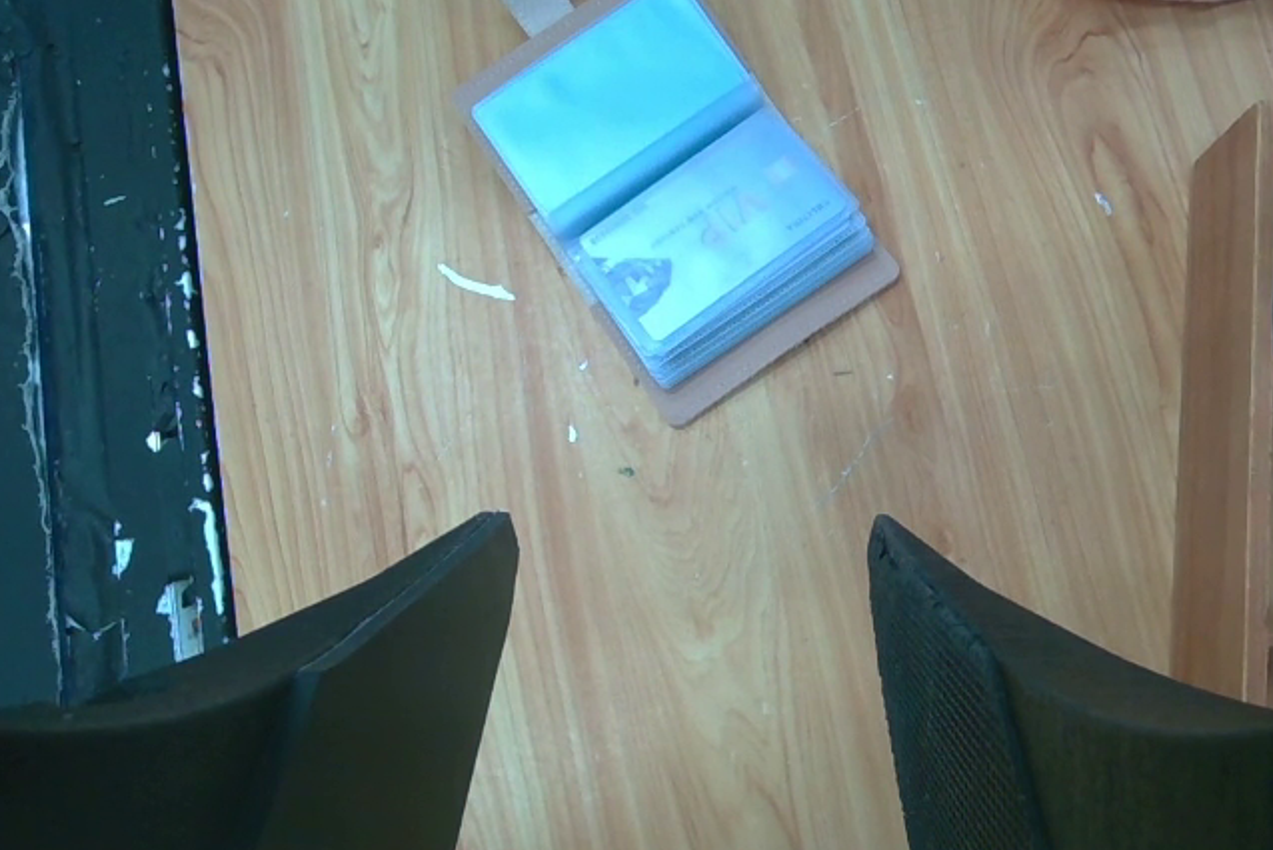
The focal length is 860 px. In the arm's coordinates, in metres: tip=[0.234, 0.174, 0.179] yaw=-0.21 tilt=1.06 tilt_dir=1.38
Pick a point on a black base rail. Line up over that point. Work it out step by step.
Black base rail: pixel (36, 351)
Where the gripper would land: (710, 566)
Offset right in the picture ~ -0.268 m
Offset up in the picture ~ 0.083 m
Picture right, in the arm's axes = (cos(yaw), sin(yaw)) = (cos(-0.21), sin(-0.21)) = (0.978, -0.208)
Picture up, in the arm's axes = (-sin(yaw), cos(yaw)) = (0.208, 0.978)
Move = offset right * picture right + offset up * picture up = -0.268 * (0.978, -0.208) + 0.083 * (0.208, 0.978) = (-0.245, 0.137) m
New position = tip + move = (0.234, 0.174) + (-0.245, 0.137) = (-0.011, 0.311) m
Distance to move = sqrt((-0.245)**2 + 0.137**2) = 0.281 m
Lined up before moving (within 0.02 m)? 0.281 >= 0.02, so no
